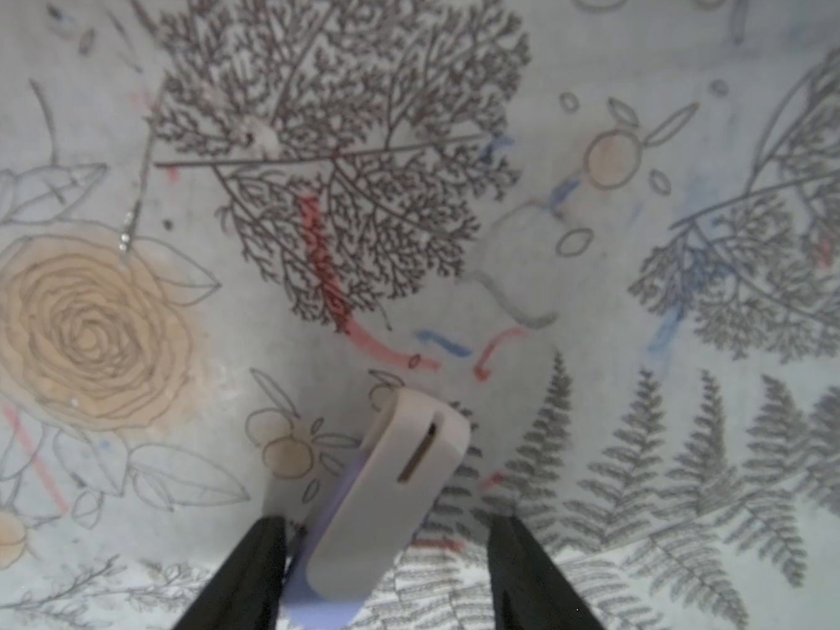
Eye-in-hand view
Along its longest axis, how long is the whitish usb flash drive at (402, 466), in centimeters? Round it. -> 6
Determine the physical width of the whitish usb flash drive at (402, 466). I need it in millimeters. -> 19
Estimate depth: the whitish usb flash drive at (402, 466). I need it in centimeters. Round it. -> 8
